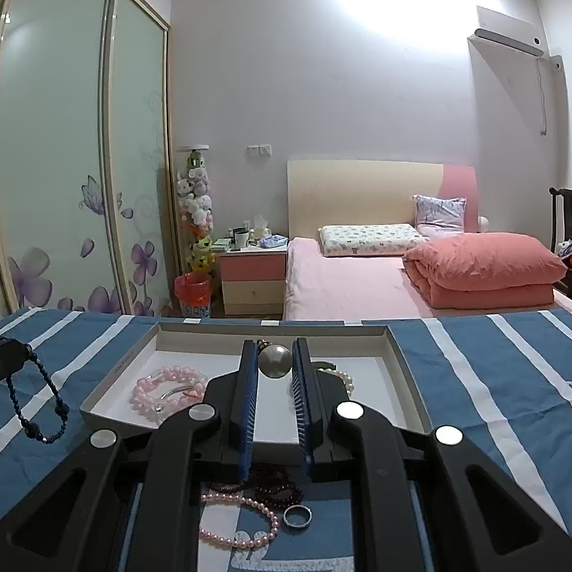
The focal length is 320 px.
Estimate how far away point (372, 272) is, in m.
1.600
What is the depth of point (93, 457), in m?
0.056
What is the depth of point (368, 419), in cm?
7.1
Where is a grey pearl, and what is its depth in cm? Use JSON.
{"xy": [274, 359], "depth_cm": 11.7}
